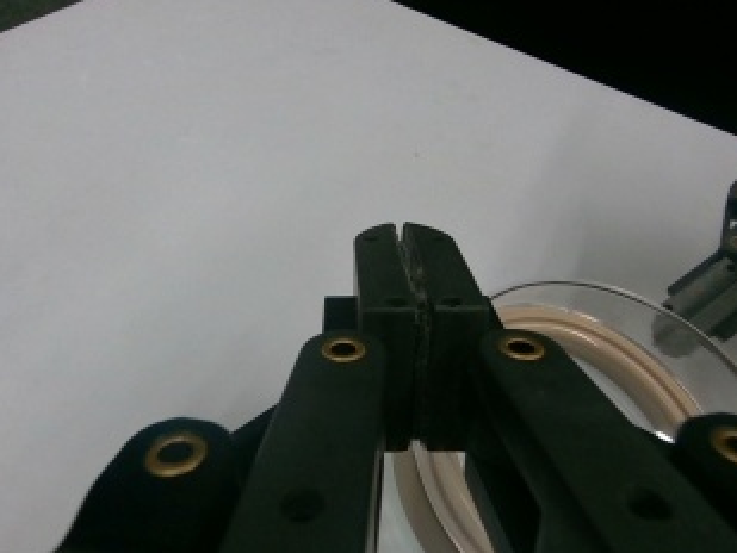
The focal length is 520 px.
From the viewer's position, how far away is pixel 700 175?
0.392m

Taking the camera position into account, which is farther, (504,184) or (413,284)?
(504,184)

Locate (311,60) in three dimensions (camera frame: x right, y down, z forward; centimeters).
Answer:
(-4.3, -16.4, 39.1)

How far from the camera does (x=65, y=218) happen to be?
0.816 ft

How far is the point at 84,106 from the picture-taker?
30.5 cm

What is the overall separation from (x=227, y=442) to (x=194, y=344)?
6.64 inches

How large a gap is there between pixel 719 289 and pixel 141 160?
0.285 m

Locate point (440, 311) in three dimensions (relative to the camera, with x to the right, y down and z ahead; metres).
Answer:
(0.012, 0.006, 0.084)

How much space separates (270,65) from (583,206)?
240mm

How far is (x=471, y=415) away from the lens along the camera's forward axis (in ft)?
0.273

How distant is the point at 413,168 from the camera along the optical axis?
32.9 cm

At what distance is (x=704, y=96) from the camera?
1.675 ft

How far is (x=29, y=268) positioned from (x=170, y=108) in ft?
0.461

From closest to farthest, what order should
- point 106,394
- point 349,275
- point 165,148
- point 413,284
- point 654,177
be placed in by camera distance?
1. point 413,284
2. point 106,394
3. point 349,275
4. point 165,148
5. point 654,177

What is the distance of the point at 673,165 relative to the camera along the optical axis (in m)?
0.393

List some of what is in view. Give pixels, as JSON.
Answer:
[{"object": "ring", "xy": [595, 337]}]

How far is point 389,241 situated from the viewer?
0.115m

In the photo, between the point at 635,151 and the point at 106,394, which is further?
the point at 635,151
